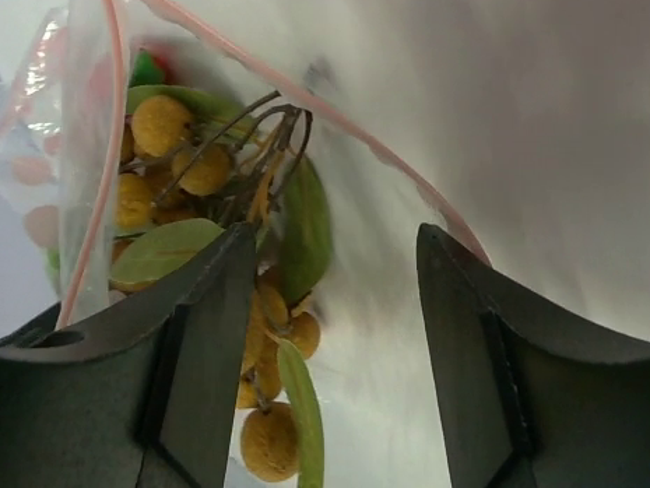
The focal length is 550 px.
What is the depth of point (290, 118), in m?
0.187
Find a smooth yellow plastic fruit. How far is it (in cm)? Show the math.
Pixel: (269, 441)
Edges: (240, 444), (296, 441)
Span in the image = sqrt((296 - 240)^2 + (444 - 441)^2) = 56 px
Physical span ≈ 2.0 cm
Distance from the camera = focal length * physical span / span in the image = 550 * 2.0 / 56 = 19.6 cm
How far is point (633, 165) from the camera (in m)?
0.107
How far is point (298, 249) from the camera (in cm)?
20.1
